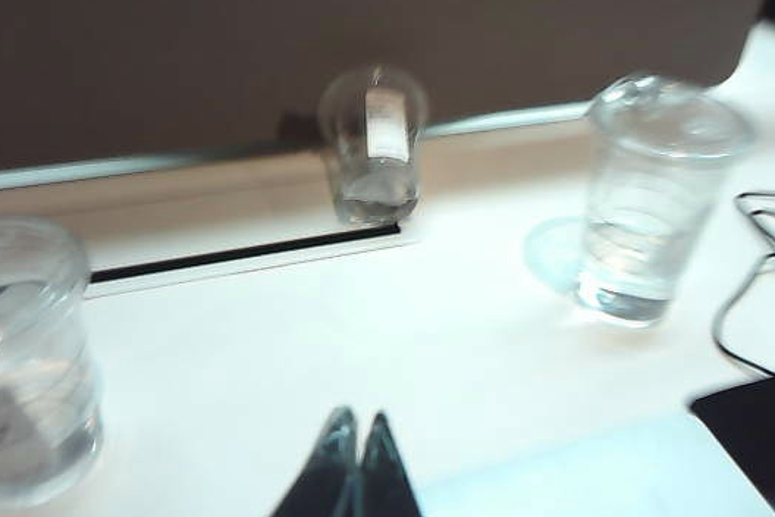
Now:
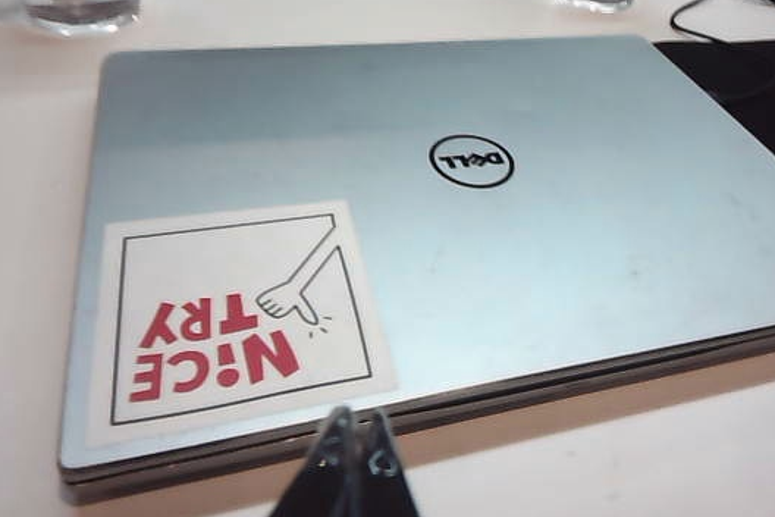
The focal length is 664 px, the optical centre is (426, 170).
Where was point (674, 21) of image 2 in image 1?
[718, 337]
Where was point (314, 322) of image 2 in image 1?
out of view
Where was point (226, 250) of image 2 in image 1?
out of view
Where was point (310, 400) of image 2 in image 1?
out of view
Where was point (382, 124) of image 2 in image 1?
out of view
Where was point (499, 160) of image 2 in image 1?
out of view
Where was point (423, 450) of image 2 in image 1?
out of view
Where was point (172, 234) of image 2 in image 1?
out of view
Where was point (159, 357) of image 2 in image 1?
out of view
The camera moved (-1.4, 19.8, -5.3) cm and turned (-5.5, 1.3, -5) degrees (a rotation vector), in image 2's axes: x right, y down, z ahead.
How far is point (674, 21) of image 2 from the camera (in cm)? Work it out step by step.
Same point in image 1: (718, 337)
Lens distortion: small
With the camera's turn undone = (718, 337) rotated by (5.5, -1.3, 5) degrees = (682, 293)
Shift in y = 293 − 21 = 272 px
Pixels from centre = 293 − 170 = 123 px
Depth = (focal length × move down − pixels from centre × move ahead) / shift = (664 × 19.8 − 123 × (-5.3)) / 272 = (13147.2 − (-651.9)) / 272 = 13799.1 / 272 = 50.7 cm
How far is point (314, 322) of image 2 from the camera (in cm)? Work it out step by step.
Same point in image 1: out of view, so can't triangulate
Estimated depth ≈ 23.1 cm
